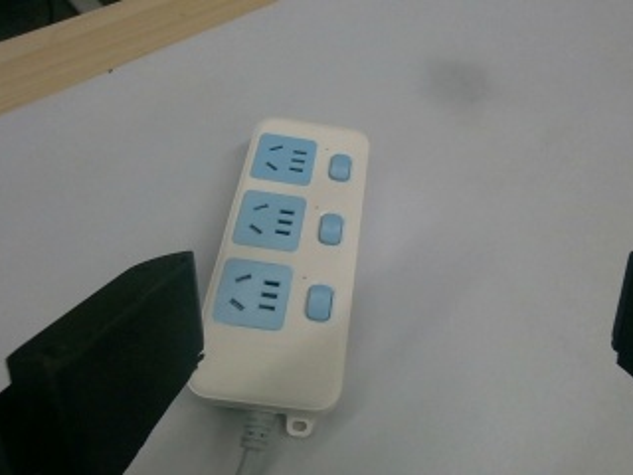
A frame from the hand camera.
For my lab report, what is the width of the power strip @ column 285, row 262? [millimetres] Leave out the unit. 70
